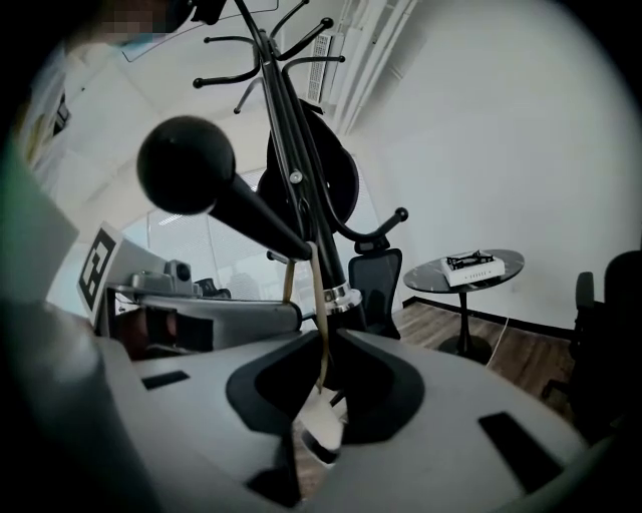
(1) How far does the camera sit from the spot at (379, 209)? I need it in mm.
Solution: 2026mm
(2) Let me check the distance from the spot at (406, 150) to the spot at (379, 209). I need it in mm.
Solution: 847mm
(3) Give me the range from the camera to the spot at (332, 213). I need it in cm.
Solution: 15.4cm
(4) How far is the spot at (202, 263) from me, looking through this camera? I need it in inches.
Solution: 61.9in
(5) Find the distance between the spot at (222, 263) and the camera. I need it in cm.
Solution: 161.2cm
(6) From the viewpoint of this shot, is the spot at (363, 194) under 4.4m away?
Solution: yes
